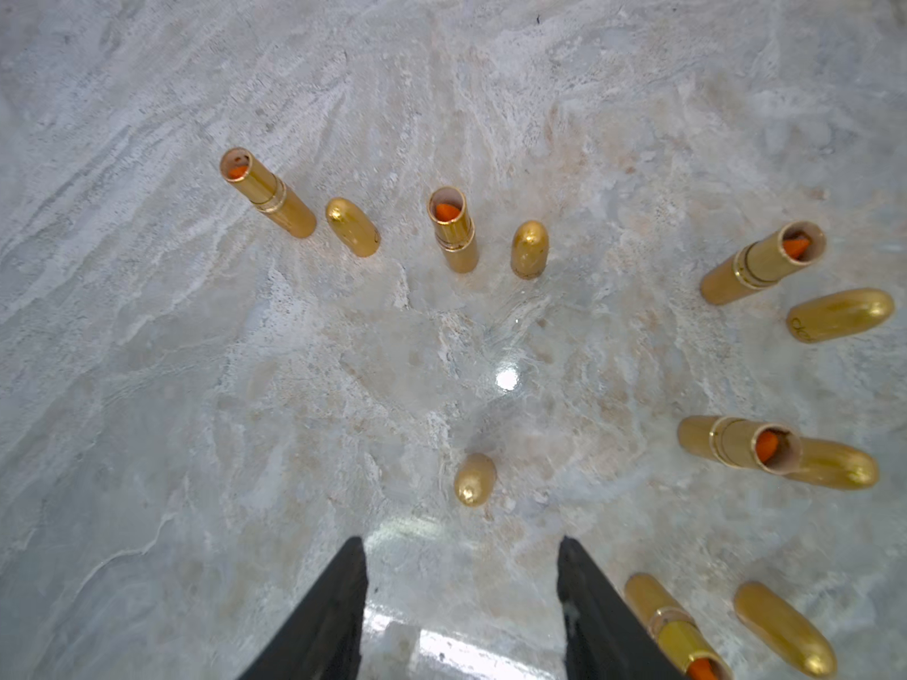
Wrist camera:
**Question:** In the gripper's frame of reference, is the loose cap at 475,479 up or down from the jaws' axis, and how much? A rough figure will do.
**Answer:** Move the gripper 4 centimetres down.

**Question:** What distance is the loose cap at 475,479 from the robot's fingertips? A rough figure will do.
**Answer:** About 7 centimetres from the loose cap at 475,479.

